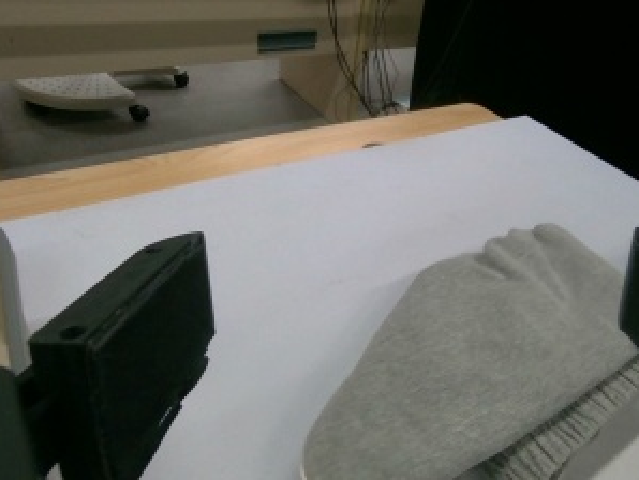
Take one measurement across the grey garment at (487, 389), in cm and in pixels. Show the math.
Actual size ≈ 11.9 cm
Edge pixels: (387, 320), (574, 449)
Size in pixels = √((574 − 387)² + (449 − 320)²) = 227 px
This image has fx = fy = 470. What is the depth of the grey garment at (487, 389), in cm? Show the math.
Distance from the camera = focal length × actual size ÷ size in pixels = 470 × 11.9 ÷ 227 = 24.6 cm
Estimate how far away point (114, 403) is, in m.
0.063
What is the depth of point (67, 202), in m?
0.421
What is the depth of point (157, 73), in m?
1.995
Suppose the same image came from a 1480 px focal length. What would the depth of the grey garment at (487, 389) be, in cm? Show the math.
Distance from the camera = focal length × actual size ÷ size in pixels = 1480 × 11.9 ÷ 227 = 77.6 cm
